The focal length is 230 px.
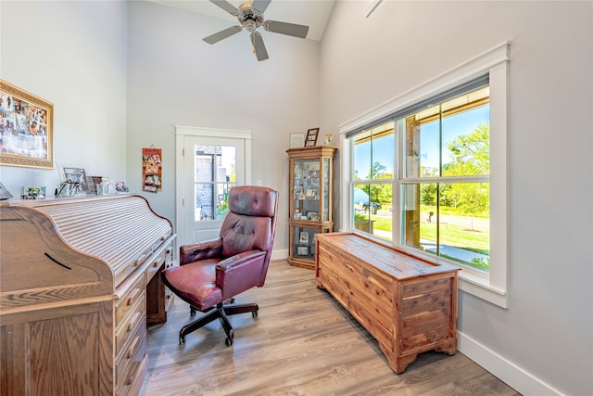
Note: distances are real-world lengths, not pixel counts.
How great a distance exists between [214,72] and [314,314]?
3582mm

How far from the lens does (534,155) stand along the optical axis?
132 cm

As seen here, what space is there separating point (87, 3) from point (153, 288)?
2.82 metres

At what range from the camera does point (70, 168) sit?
6.39 ft

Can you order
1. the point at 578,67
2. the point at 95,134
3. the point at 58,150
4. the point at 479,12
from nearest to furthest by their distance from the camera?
the point at 578,67 < the point at 479,12 < the point at 58,150 < the point at 95,134

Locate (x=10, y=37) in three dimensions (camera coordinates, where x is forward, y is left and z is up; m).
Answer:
(1.46, 1.82, 1.02)

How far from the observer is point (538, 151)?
4.26 feet

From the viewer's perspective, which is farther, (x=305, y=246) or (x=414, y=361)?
(x=305, y=246)

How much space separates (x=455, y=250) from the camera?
1.90m

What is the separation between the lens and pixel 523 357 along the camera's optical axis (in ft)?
4.50

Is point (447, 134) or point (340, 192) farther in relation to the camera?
point (340, 192)

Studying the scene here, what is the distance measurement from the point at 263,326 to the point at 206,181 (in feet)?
7.69

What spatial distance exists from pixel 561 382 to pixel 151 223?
298cm

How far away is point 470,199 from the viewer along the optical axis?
177 centimetres

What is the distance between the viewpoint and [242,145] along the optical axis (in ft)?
12.0

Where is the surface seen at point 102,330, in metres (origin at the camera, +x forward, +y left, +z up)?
(0.99, 0.84, -0.57)

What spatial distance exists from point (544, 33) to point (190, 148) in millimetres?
3655

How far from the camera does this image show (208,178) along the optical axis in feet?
11.7

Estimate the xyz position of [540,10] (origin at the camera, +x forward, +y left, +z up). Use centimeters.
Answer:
(127, -135, 104)

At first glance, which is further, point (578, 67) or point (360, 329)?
point (360, 329)

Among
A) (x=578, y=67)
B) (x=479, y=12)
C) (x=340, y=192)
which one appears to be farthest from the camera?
(x=340, y=192)

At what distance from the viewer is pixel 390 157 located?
2541 mm

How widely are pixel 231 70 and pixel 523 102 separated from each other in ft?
11.6
